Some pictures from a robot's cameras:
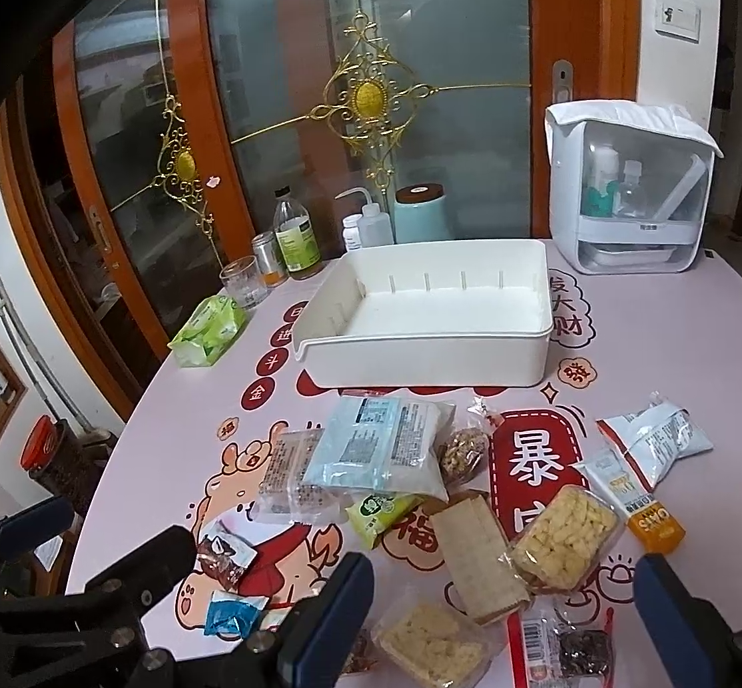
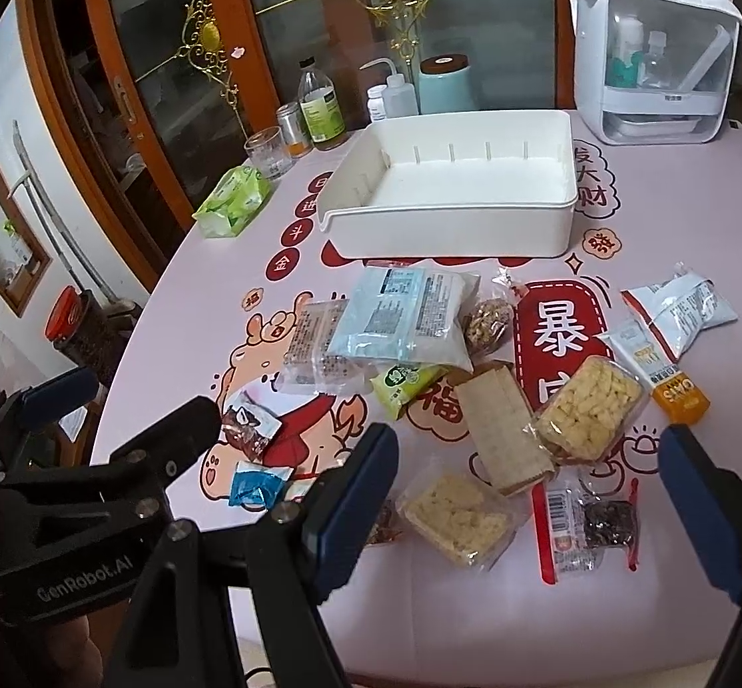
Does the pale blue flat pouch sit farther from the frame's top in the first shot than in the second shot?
yes
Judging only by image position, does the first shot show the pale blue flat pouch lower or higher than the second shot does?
lower
